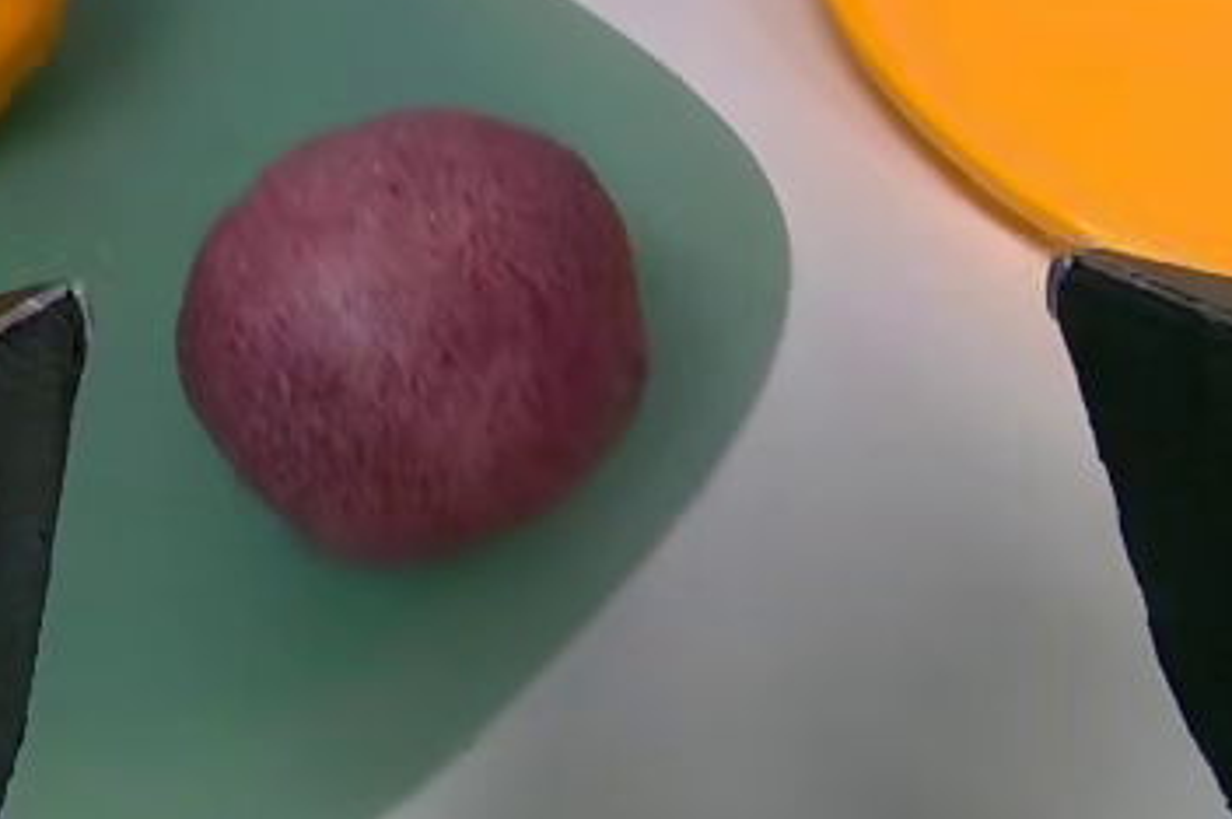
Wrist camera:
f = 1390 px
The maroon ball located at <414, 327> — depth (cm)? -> 16.8
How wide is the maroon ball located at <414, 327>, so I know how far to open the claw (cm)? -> 6.2
